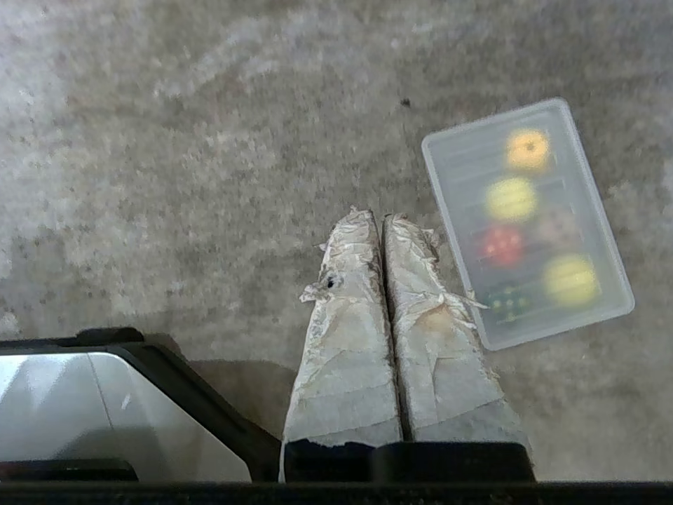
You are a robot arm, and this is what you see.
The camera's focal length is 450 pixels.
1. Farther one, the red die located at <501, 245> or the spot at <74, 90>?
The spot at <74, 90> lies farther out.
2. Farther one, the dark green die located at <510, 303> or the spot at <216, 123>?
The spot at <216, 123> lies farther out.
3. Farther one, the spot at <77, 205> or the yellow die located at <527, 149>?
The spot at <77, 205> lies farther out.
4. Looking at this photo, what's the depth of the box located at <443, 182>?
Somewhere near 56.2 cm.
